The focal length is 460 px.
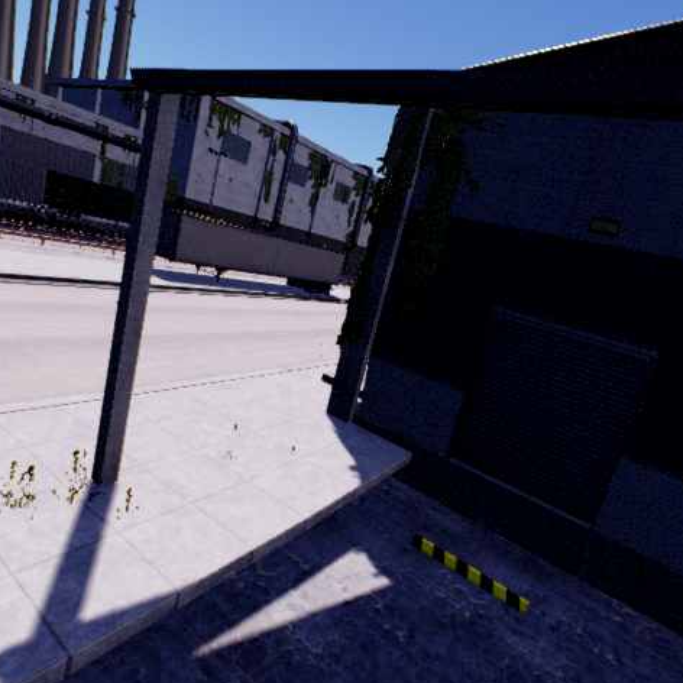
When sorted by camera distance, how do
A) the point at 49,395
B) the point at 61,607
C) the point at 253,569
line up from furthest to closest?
the point at 49,395 > the point at 253,569 > the point at 61,607

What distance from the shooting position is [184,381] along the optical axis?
11299mm

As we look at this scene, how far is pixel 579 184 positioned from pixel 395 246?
12.6 feet

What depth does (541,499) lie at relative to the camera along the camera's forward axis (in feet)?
29.5

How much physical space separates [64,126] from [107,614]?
173 feet

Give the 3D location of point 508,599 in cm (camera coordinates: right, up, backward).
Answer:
(282, -435, -767)

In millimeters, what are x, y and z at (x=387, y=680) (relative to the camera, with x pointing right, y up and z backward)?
(552, -4069, -5508)

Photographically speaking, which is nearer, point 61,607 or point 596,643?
point 61,607

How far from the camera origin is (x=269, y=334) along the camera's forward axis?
1979 centimetres

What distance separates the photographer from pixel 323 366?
15.8m

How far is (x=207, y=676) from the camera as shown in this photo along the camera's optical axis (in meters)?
4.97

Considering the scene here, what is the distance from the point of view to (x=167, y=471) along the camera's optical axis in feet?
24.2

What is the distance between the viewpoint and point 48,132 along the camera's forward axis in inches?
1796

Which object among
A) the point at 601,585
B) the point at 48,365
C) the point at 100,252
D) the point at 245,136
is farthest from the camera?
the point at 245,136

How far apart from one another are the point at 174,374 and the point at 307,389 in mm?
3560

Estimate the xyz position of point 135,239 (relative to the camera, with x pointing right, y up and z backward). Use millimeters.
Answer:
(-2611, 1294, -5988)

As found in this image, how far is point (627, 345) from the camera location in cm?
819

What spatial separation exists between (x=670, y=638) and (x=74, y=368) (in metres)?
13.4

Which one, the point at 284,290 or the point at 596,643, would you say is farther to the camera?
the point at 284,290

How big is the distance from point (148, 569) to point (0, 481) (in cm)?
257

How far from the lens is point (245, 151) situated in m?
52.2

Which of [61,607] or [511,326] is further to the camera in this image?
[511,326]

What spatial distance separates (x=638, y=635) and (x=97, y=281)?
21.8 meters
